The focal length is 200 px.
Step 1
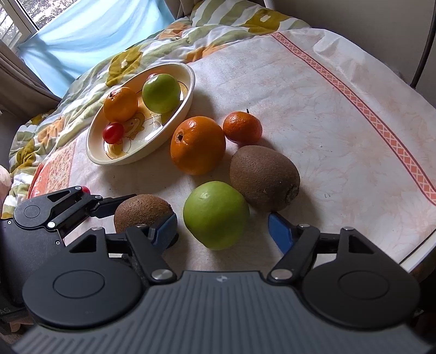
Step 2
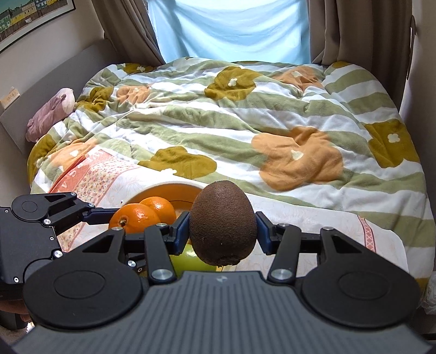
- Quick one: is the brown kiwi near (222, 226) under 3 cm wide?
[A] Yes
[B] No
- [B] No
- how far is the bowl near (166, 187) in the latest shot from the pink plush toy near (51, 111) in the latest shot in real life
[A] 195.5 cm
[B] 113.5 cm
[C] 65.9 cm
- [B] 113.5 cm
